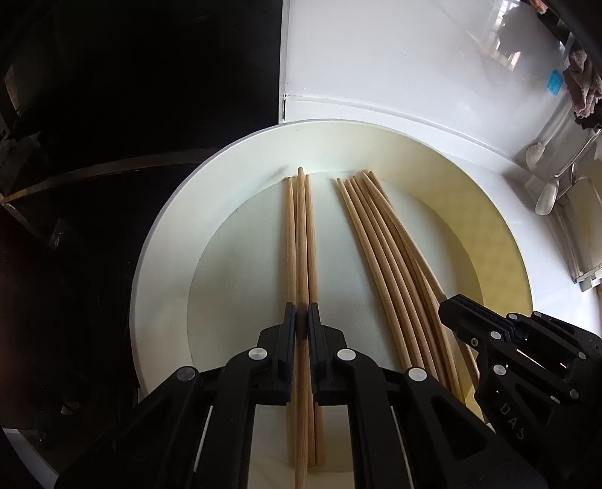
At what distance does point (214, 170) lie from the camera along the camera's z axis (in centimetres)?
14.6

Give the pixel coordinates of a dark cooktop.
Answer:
(113, 113)

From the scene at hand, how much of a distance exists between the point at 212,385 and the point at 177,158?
268 mm

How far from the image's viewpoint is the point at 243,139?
0.150 meters

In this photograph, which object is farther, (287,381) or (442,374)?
(442,374)

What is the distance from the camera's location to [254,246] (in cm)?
17.7

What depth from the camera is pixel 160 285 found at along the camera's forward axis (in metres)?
0.120

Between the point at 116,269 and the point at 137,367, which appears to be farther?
the point at 116,269

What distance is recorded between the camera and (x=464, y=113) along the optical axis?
0.239m

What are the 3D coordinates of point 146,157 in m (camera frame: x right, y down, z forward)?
(-0.203, -0.124, 0.236)

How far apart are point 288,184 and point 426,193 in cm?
13.9

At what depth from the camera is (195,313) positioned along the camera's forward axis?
151 mm

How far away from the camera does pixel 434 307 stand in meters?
0.157

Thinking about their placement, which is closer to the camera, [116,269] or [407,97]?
[116,269]

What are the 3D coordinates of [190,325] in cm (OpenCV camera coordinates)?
(-8.0, 5.3, 14.7)

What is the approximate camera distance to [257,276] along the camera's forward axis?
0.167 metres

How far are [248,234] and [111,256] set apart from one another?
160mm

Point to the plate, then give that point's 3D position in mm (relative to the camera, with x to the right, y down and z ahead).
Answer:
[162,240], at (-84, -7, 122)

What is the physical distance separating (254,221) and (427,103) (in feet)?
0.962
